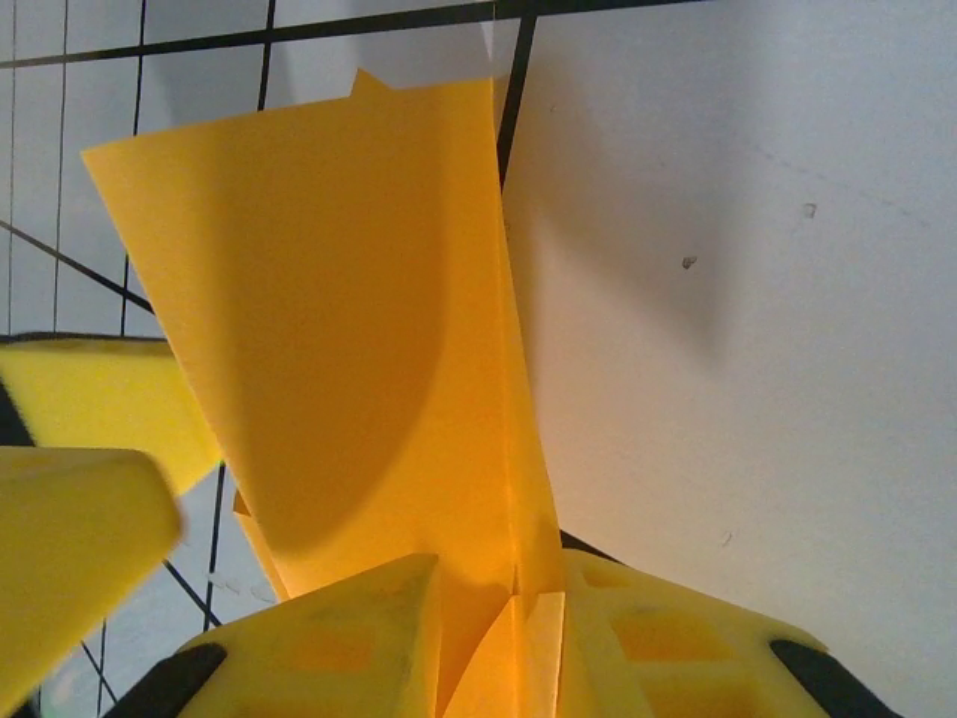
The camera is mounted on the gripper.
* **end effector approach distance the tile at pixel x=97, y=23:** 0.24 metres
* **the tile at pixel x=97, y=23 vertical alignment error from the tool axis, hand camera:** 0.09 metres up
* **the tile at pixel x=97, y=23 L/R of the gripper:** left
